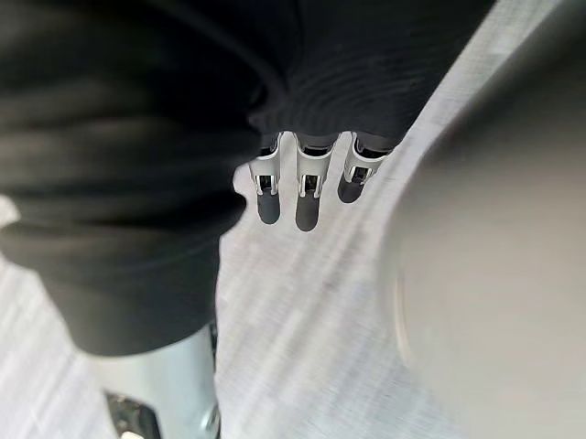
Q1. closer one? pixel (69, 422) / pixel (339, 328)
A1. From the camera's viewpoint, the closer of pixel (69, 422) and pixel (339, 328) is pixel (339, 328).

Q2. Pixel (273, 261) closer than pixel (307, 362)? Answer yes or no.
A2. No.

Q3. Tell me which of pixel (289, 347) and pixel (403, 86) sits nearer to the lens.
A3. For pixel (289, 347) versus pixel (403, 86), closer to the camera is pixel (403, 86).

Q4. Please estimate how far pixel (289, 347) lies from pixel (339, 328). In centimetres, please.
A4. The real-world distance between pixel (289, 347) and pixel (339, 328) is approximately 13 cm.

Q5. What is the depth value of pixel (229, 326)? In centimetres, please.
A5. Pixel (229, 326) has a depth from the camera of 72 cm.

